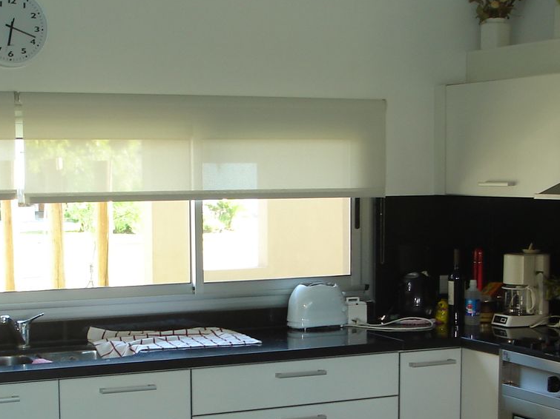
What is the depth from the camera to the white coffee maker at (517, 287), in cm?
432.4
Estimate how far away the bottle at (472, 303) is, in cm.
441.4
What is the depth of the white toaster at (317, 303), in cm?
443.4
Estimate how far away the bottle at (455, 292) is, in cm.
448.8
